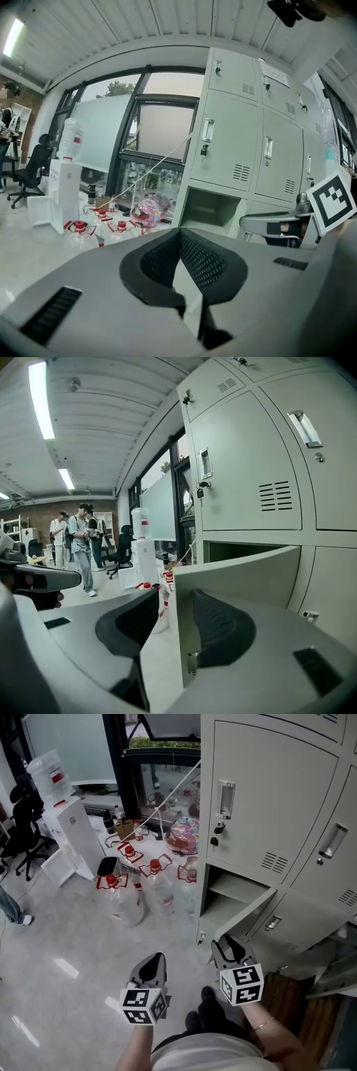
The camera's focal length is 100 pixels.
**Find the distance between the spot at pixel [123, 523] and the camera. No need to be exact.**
3.5 m

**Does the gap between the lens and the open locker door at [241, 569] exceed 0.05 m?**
yes

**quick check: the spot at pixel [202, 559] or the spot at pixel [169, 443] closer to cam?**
the spot at pixel [202, 559]

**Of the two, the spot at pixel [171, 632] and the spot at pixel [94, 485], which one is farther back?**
the spot at pixel [94, 485]

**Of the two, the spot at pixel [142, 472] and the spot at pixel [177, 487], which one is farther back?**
the spot at pixel [142, 472]

